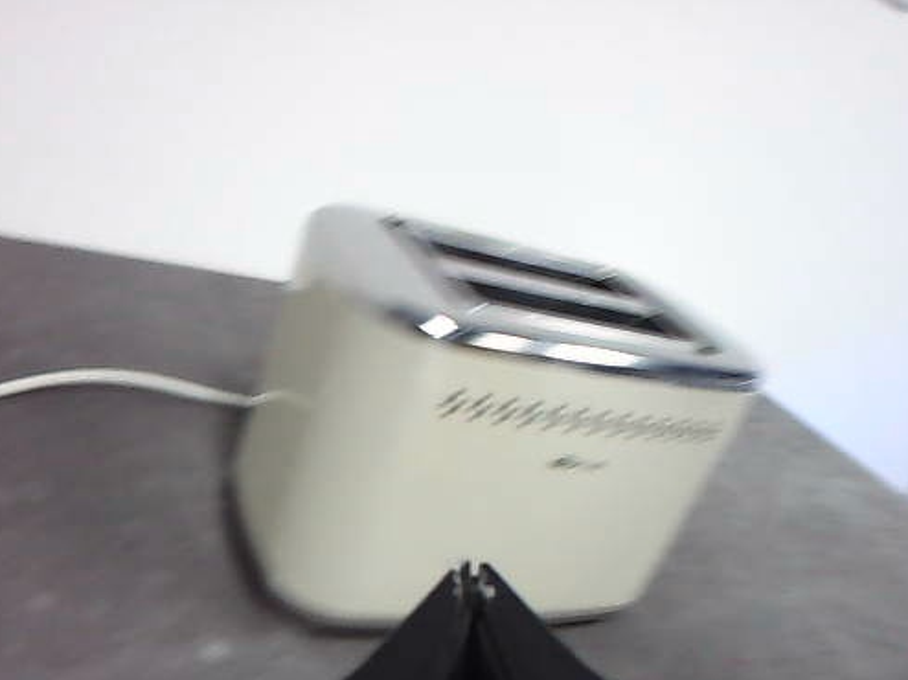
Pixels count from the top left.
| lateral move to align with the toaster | 11 mm to the right |
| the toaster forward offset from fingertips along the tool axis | 235 mm |
